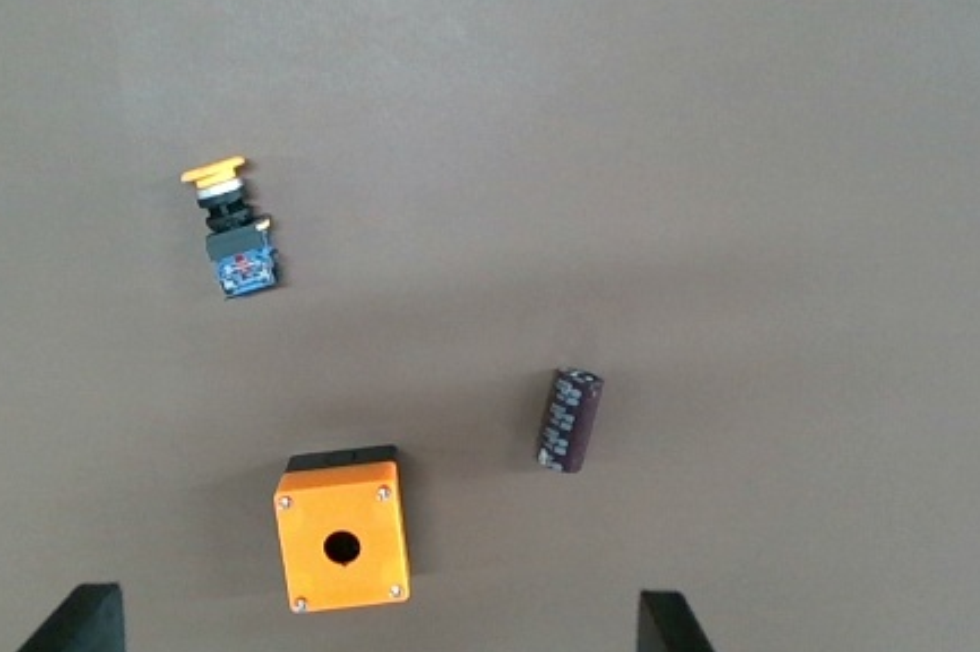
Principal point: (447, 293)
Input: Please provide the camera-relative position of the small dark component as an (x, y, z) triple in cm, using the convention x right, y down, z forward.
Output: (7.6, 7.9, 54.6)
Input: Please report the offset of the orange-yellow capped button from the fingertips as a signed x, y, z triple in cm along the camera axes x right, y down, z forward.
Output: (-11.7, -10.2, 35.8)
